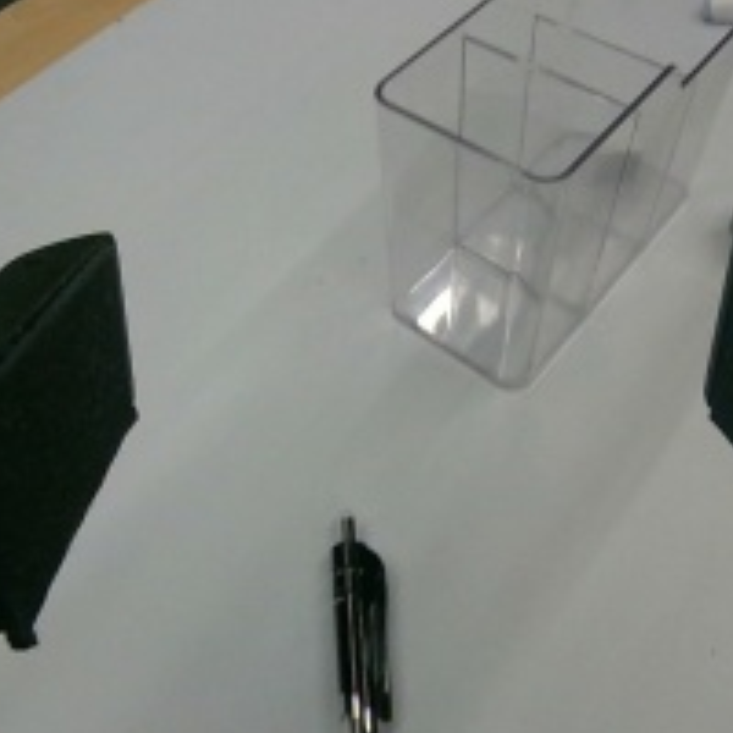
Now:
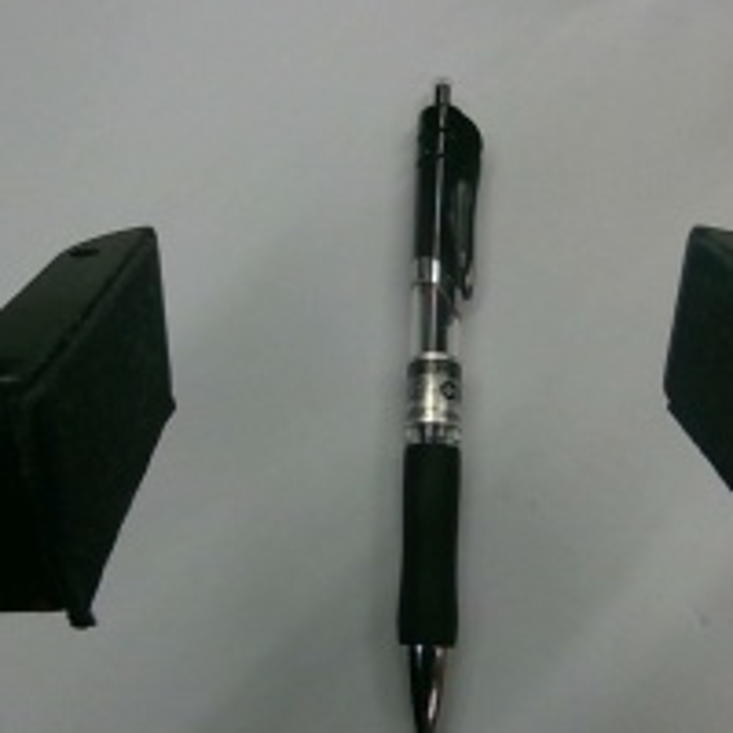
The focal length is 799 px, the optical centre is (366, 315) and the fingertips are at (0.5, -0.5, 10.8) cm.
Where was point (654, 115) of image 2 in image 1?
[521, 516]
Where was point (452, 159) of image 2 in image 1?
[360, 593]
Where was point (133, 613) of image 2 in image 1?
out of view
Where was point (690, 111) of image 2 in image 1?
[550, 509]
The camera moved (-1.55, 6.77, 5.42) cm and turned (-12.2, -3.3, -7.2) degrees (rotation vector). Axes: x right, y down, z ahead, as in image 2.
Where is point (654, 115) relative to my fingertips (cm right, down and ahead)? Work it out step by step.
In image 1: (521, 516)
Lens distortion: small
Without the rotation = (521, 516) rotated by (12.2, 3.3, 7.2) degrees = (548, 364)
Parallax in y = 364 − 115 = 249 px
Pixels from centre = 364 − 315 = 49 px
Depth = (focal length × move down − pixels from centre × move ahead) ÷ parallax = (799 × 6.77 − 49 × 5.42) ÷ 249 = (5409.23 − 265.58) ÷ 249 = 5143.65 ÷ 249 = 20.7 cm
Right of the camera = (x − centre x) × depth ÷ focal length = (654 − 366) × 20.7 ÷ 799 = 7.5 cm
Down from the camera = (y − centre y) × depth ÷ focal length = (115 − 315) × 20.7 ÷ 799 = -5.2 cm
Offset = (right, down, depth) − fingertips = (7.5, -5.2, 20.7) − (0.5, -0.5, 10.8) = (7.0, -4.7, 9.9) cm
Between the fingers? no
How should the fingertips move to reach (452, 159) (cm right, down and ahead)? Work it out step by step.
In image 1: (360, 593)
Lens distortion: small
Without the rotation = (360, 593) rotated by (12.2, 3.3, 7.2) degrees = (383, 413)
Parallax in y = 413 − 159 = 254 px
Pixels from centre = 413 − 315 = 98 px
Depth = (focal length × move down − pixels from centre × move ahead) ÷ parallax = (799 × 6.77 − 98 × 5.42) ÷ 254 = (5409.23 − 531.16) ÷ 254 = 4878.07 ÷ 254 = 19.2 cm
Right of the camera = (x − centre x) × depth ÷ focal length = (452 − 366) × 19.2 ÷ 799 = 2.1 cm
Down from the camera = (y − centre y) × depth ÷ focal length = (159 − 315) × 19.2 ÷ 799 = -3.7 cm
Offset = (right, down, depth) − fingertips = (2.1, -3.7, 19.2) − (0.5, -0.5, 10.8) = (1.6, -3.2, 8.4) cm
Between the fingers? no
